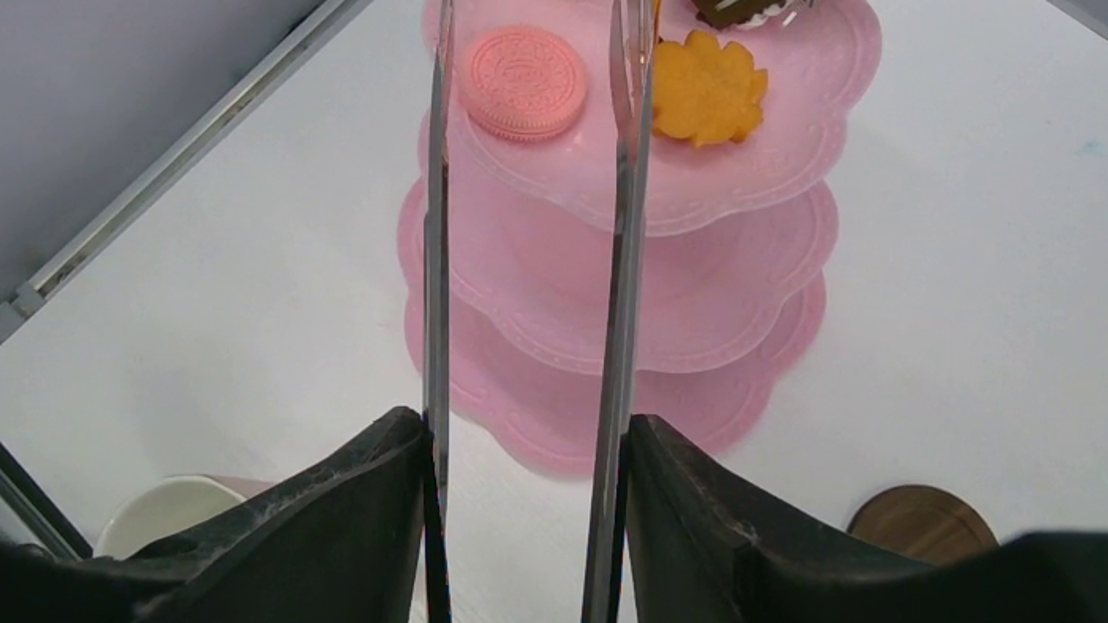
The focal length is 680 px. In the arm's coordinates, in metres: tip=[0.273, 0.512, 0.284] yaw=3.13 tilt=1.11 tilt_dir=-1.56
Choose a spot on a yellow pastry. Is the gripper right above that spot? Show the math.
Yellow pastry: pixel (710, 87)
Where the gripper would land: (548, 473)
Gap right in the picture ≈ 0.057 m
Gap up in the picture ≈ 0.115 m
Picture right, in the arm's axes = (cos(yaw), sin(yaw)) = (cos(3.13), sin(3.13)) = (-1.000, 0.012)
Picture up, in the arm's axes = (-sin(yaw), cos(yaw)) = (-0.012, -1.000)
Move = gap right * picture right + gap up * picture up = 0.057 * (-1.000, 0.012) + 0.115 * (-0.012, -1.000) = (-0.058, -0.114) m
Goal = tip + move = (0.273, 0.512) + (-0.058, -0.114) = (0.215, 0.398) m
Length of the move = sqrt((-0.058)^2 + (-0.114)^2) = 0.128 m
Lined up (within 0.02 m)? 0.128 >= 0.02, so no
